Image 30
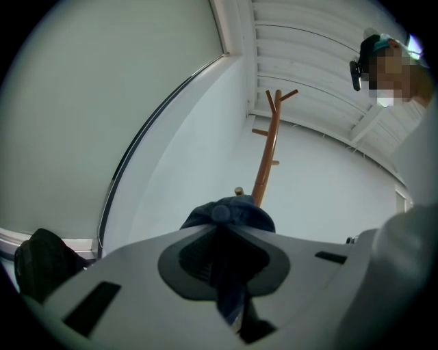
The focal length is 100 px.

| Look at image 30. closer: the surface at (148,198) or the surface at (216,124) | The surface at (148,198). |
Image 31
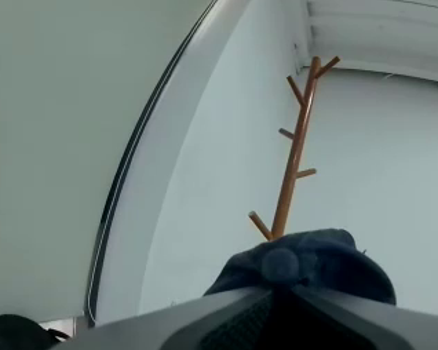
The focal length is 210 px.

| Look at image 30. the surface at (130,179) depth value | 376 mm. |
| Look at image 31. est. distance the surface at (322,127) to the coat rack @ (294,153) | 1091 mm. |
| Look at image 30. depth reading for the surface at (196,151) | 582 mm. |
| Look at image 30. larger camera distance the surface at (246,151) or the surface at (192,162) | The surface at (246,151). |
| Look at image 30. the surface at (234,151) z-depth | 1320 mm. |
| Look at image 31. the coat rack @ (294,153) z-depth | 491 mm. |
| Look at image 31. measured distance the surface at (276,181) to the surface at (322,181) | 348 mm. |
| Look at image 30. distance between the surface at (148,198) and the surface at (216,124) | 622 mm. |
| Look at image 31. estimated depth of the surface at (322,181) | 1272 mm. |
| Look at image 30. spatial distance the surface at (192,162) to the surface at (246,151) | 907 mm. |
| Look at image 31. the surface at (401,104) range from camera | 1127 mm. |
